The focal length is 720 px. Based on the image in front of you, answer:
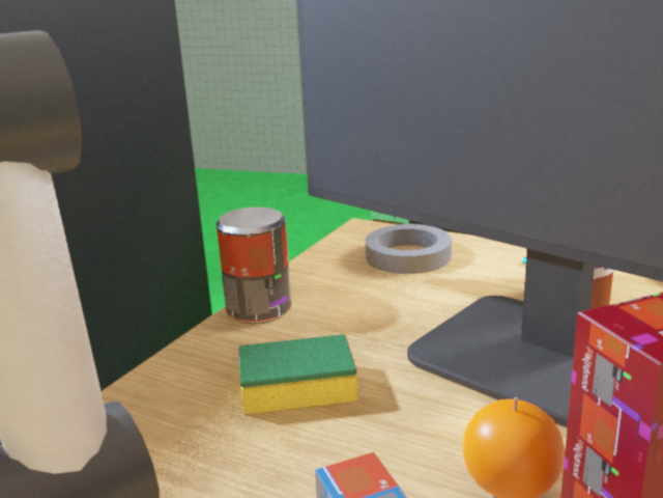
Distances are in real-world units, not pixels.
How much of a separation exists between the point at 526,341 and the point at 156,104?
2.251 ft

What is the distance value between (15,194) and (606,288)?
63.0 cm

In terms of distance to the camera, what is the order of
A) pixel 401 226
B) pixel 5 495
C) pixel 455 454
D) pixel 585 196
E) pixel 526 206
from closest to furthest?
pixel 5 495, pixel 455 454, pixel 585 196, pixel 526 206, pixel 401 226

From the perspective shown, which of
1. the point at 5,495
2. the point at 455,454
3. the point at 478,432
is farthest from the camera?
the point at 455,454

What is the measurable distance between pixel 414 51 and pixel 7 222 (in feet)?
1.498

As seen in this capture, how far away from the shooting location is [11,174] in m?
0.302

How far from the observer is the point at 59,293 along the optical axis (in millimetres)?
325

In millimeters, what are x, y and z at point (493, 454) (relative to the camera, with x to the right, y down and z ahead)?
(109, 139, 487)

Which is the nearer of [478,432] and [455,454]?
[478,432]

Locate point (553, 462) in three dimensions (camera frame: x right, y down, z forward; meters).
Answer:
(0.150, 0.143, 0.487)

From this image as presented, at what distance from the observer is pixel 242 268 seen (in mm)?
752

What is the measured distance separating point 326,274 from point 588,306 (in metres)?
0.333

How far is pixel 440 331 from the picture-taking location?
2.383ft

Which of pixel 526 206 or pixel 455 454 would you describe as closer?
pixel 455 454

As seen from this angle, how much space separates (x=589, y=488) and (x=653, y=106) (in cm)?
28.7

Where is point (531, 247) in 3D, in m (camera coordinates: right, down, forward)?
(0.180, -0.001, 0.651)

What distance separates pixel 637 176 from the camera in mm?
566

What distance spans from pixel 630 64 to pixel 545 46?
0.070m

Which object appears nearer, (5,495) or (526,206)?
(5,495)

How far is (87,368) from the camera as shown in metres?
0.344

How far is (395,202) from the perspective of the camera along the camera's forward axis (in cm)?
74.3

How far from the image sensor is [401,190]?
0.733 m

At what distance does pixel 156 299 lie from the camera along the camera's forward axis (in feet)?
3.846
